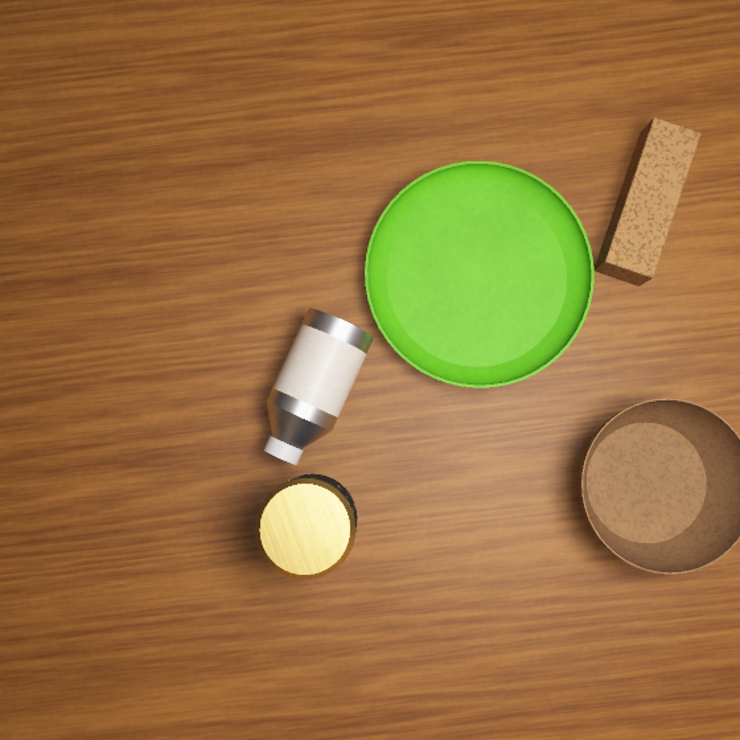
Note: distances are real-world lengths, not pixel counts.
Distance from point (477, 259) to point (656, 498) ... 25.1 cm
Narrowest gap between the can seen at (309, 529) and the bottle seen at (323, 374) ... 0.9 cm
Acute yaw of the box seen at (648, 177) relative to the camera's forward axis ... 18°
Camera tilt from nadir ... 4°
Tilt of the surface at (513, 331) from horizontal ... 0°
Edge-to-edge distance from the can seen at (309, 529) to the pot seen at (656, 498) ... 17.7 cm
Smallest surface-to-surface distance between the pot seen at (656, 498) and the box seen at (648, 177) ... 10.0 cm
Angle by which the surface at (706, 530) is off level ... 69°
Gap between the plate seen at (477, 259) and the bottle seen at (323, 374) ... 0.8 cm
